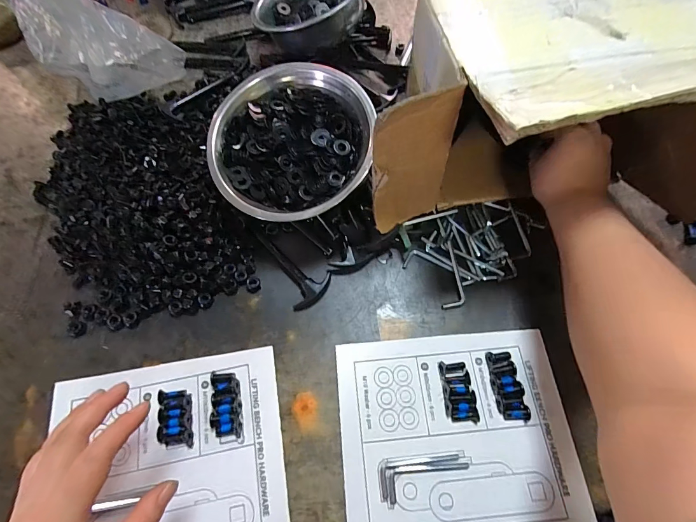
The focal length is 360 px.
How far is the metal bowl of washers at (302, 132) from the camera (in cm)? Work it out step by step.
Edge pixels: (206, 141), (373, 141)
Physical span: about 19.6 cm
Apparent span = 373 - 206 = 167 px
Depth = focal length * physical span / apparent span = 360 * 19.6 / 167 = 42.3 cm
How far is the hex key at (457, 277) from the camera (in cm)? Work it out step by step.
Edge pixels: (450, 240), (445, 310)
Physical span: about 8.1 cm
Apparent span = sqrt((450 - 445)^2 + (310 - 240)^2) = 70 px
Depth = focal length * physical span / apparent span = 360 * 8.1 / 70 = 41.7 cm
